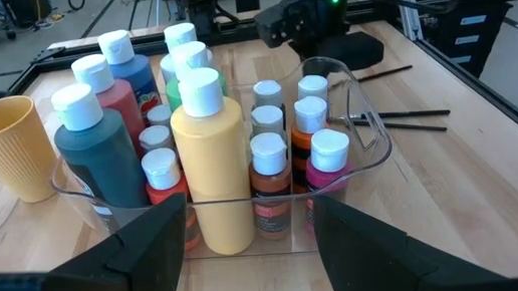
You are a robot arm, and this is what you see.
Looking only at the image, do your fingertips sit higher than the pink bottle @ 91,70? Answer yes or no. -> no
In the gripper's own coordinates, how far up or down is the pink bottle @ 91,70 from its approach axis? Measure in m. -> 0.028 up
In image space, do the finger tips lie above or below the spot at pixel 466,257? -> above
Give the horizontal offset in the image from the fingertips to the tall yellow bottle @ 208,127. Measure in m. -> 0.018 left
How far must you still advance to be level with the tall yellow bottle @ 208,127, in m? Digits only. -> 0.102
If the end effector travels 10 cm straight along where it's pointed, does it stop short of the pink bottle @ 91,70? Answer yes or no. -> yes
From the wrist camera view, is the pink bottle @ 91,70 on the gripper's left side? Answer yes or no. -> yes
